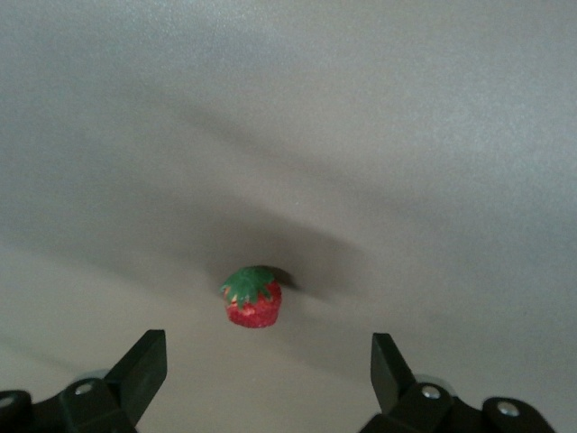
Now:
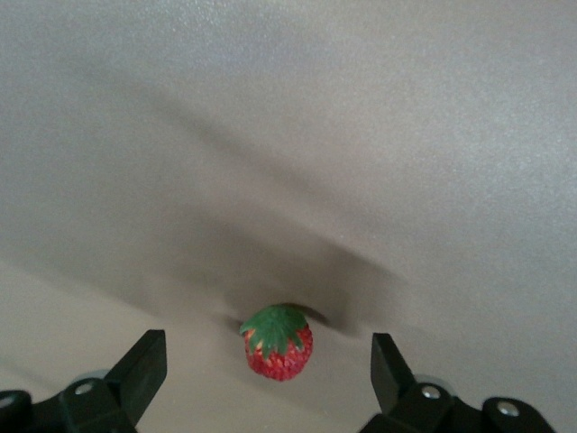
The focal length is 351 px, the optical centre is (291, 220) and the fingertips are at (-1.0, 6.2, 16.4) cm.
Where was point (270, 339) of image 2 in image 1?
[242, 293]
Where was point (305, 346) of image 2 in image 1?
[273, 297]
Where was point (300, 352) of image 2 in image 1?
[269, 302]
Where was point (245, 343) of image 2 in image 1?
[224, 300]
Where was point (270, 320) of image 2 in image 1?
[243, 278]
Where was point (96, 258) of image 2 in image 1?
[91, 241]
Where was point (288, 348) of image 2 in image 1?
[258, 299]
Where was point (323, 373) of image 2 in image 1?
[297, 325]
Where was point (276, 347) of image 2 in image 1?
[247, 299]
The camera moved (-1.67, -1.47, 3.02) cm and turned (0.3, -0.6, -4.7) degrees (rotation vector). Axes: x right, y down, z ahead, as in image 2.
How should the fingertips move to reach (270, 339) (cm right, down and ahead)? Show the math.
Match in image 1: (242, 293)
Lens distortion: small
Without the rotation = (242, 293) rotated by (-0.3, 0.6, 4.7) degrees = (240, 291)
Disparity in y = 291 - 339 = -48 px
Pixels from centre = 291 - 220 = 71 px
Depth = (focal length × move down - pixels from centre × move ahead) / disparity = (351 × (-1.47) - 71 × 3.02) / (-48) = (-515.97 - 214.42) / (-48) = -730.39 / (-48) = 15.2 cm
Right of the camera = (x - centre x) × depth / focal length = (270 - 291) × 15.2 / 351 = -0.9 cm
Down from the camera = (y - centre y) × depth / focal length = (339 - 220) × 15.2 / 351 = 5.2 cm
Offset = (right, down, depth) - fingertips = (-0.9, 5.2, 15.2) - (-1.0, 6.2, 16.4) = (0.1, -1.0, -1.2) cm
Is that point where the fingertips would close? maybe
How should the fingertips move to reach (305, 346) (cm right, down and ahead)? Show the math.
Match in image 1: (273, 297)
Lens distortion: small
Without the rotation = (273, 297) rotated by (-0.3, 0.6, 4.7) degrees = (270, 297)
Disparity in y = 297 - 346 = -49 px
Pixels from centre = 297 - 220 = 77 px
Depth = (focal length × move down - pixels from centre × move ahead) / disparity = (351 × (-1.47) - 77 × 3.02) / (-49) = (-515.97 - 232.54) / (-49) = -748.51 / (-49) = 15.3 cm
Right of the camera = (x - centre x) × depth / focal length = (305 - 291) × 15.3 / 351 = 0.6 cm
Down from the camera = (y - centre y) × depth / focal length = (346 - 220) × 15.3 / 351 = 5.5 cm
Offset = (right, down, depth) - fingertips = (0.6, 5.5, 15.3) - (-1.0, 6.2, 16.4) = (1.6, -0.7, -1.1) cm
Is that point where the fingertips would close? yes
